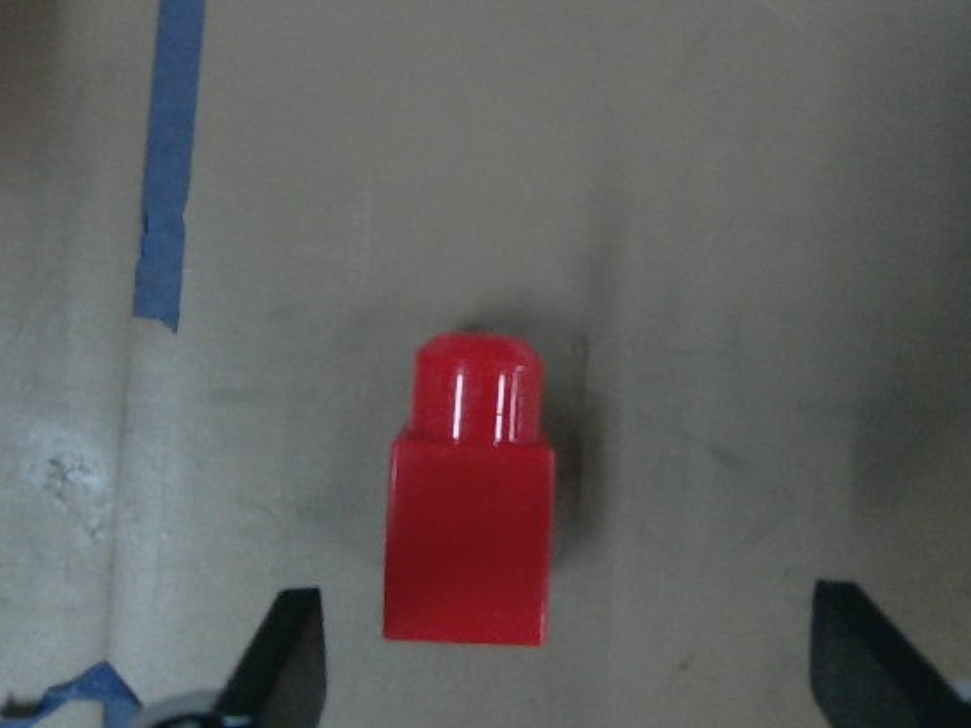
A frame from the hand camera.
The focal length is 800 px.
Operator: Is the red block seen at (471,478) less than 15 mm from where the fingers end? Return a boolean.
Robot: false
